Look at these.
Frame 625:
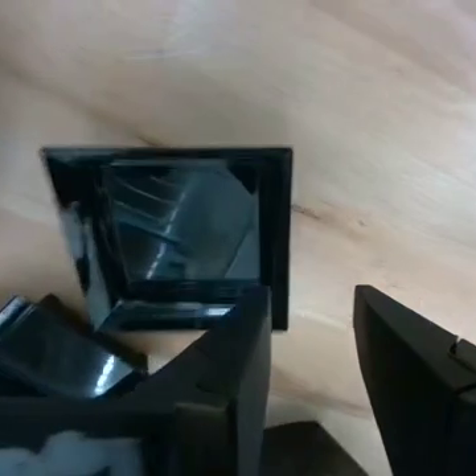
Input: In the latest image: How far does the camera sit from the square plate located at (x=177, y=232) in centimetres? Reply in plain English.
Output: The distance between the camera and the square plate located at (x=177, y=232) comes out to 12.9 cm.
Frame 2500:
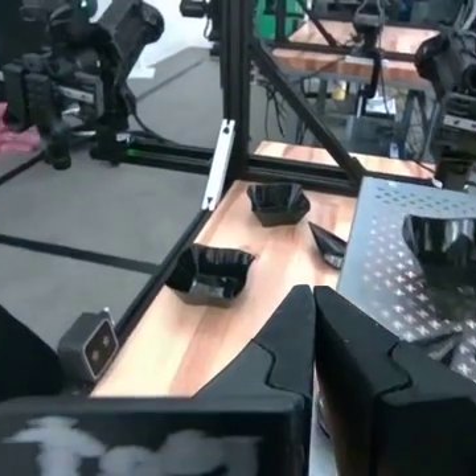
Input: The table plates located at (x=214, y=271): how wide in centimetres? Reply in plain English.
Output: A gripper closing on the table plates located at (x=214, y=271) needs an opening of about 8.8 cm.
